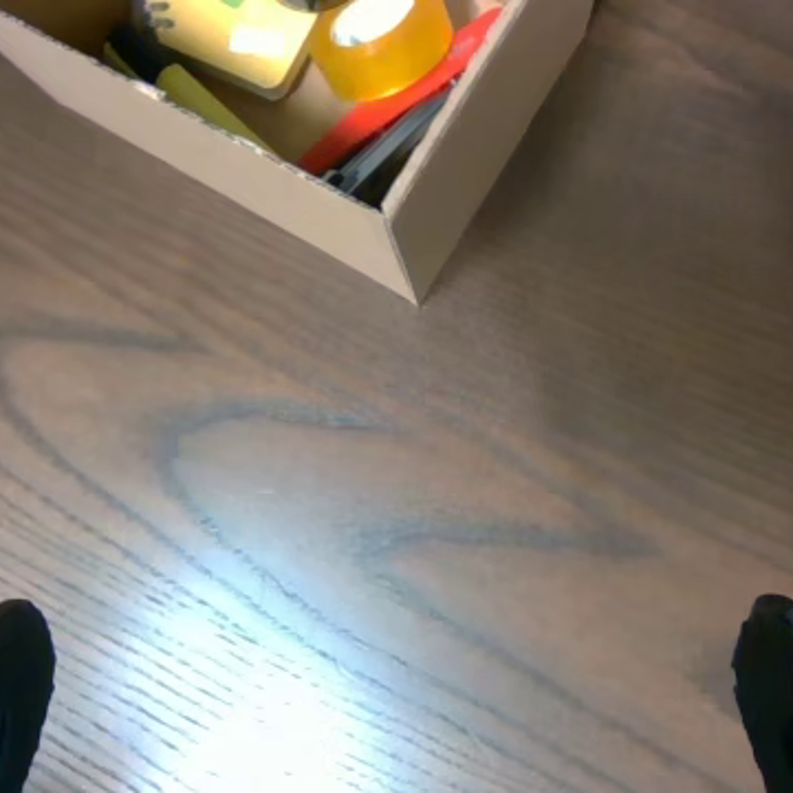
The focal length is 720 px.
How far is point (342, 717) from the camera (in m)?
0.28
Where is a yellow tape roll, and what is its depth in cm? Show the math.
Location: (382, 40)
Opposite edges: (311, 50), (448, 50)
Size in the image = 448 − 311 = 137 px
True size ≈ 5.2 cm
Distance = focal length × true size / size in the image = 720 × 5.2 / 137 = 27.3 cm
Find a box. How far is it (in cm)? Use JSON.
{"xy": [393, 241], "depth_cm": 20.9}
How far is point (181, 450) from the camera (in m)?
0.30
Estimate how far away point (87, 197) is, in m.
0.31
